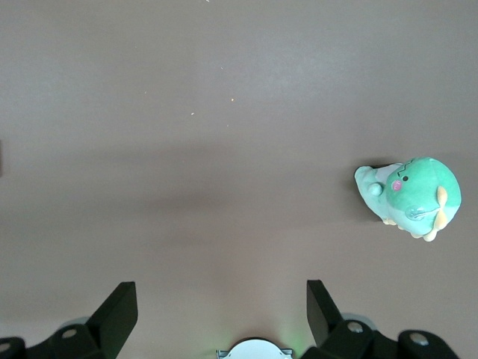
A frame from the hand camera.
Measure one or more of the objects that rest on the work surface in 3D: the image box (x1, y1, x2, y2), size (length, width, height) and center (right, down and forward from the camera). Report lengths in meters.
1. green plush toy: [355, 157, 462, 242]; [0.130, 0.091, 0.182]; [0.282, 0.017, 0.509] m

